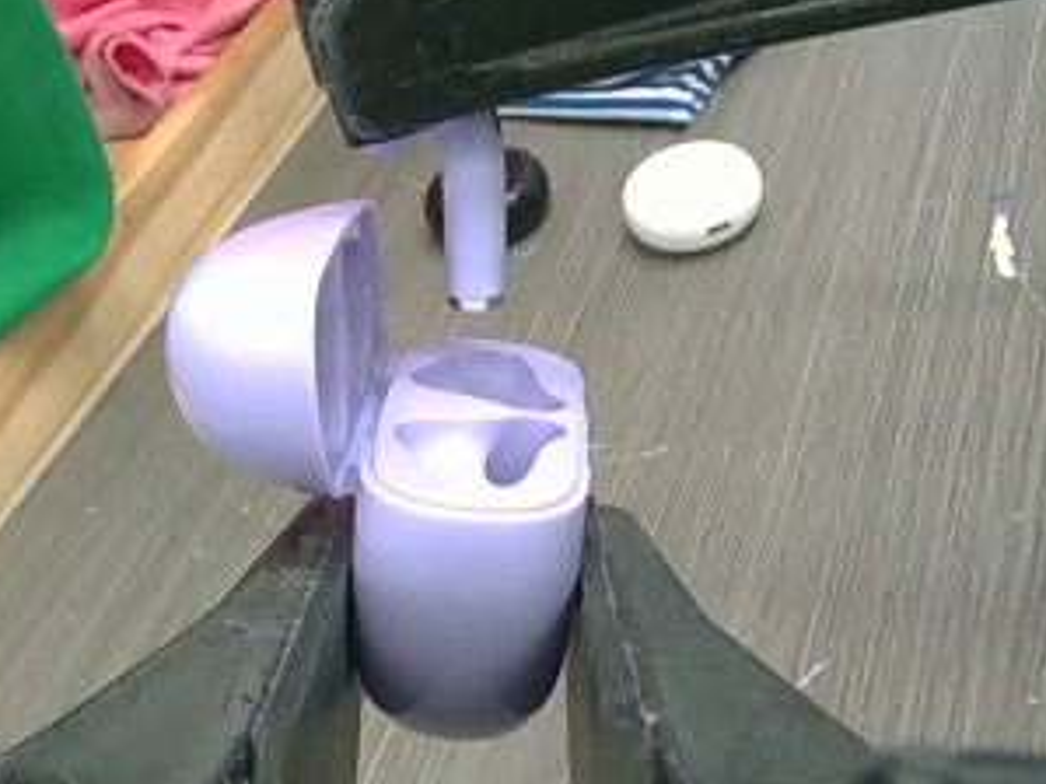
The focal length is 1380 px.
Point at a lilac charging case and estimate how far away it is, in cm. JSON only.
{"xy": [453, 439], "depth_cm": 12.7}
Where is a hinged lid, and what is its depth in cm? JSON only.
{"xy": [281, 313], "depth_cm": 11.8}
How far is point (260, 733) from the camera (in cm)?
8.4
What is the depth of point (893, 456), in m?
0.384
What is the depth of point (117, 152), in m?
0.671
